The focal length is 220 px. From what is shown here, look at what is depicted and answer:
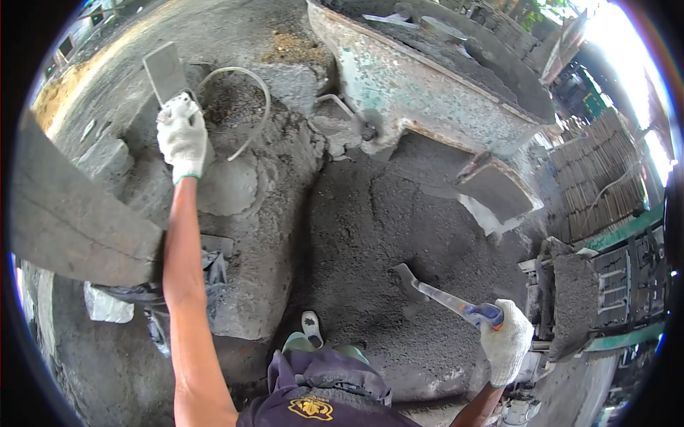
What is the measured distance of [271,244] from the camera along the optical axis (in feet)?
2.621

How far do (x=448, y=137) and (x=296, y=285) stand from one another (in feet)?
3.422

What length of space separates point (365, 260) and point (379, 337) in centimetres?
54.1

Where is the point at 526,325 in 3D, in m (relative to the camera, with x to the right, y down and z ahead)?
(0.289, 0.174, 0.228)

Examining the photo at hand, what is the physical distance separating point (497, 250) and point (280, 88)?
5.936ft

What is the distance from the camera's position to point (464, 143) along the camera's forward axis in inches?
29.02

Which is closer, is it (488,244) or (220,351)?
(220,351)

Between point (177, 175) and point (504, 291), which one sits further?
point (504, 291)

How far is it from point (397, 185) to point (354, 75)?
0.580 m

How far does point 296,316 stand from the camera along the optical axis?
3.833ft

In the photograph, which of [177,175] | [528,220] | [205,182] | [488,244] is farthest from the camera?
[528,220]

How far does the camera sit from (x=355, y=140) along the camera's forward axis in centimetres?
94.3

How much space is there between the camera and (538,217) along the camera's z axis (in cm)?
165.2

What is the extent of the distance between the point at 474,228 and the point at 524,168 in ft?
5.168

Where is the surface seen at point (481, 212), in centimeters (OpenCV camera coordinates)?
(85.1, -3.1, 119.1)

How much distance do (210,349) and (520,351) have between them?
0.449 m

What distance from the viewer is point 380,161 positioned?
39.16 inches

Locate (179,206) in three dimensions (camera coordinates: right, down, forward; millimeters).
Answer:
(-275, -16, 284)

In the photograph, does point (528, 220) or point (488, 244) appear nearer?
point (488, 244)

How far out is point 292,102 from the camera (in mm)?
751

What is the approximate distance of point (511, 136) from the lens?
25.92 inches

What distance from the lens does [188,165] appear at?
0.302 metres

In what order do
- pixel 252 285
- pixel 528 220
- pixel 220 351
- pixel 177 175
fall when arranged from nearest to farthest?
pixel 177 175 → pixel 252 285 → pixel 220 351 → pixel 528 220
